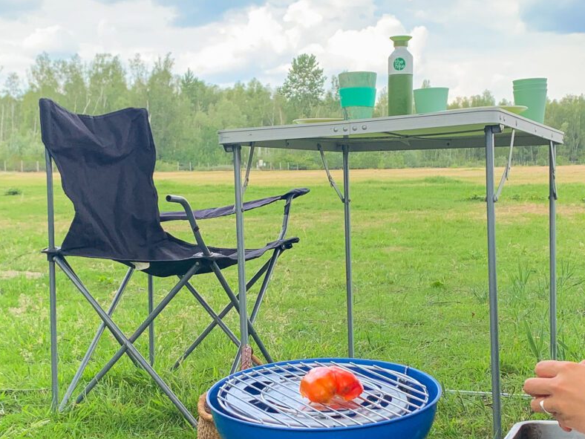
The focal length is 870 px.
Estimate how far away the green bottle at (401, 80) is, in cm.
322.5
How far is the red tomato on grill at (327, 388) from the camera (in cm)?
218.8
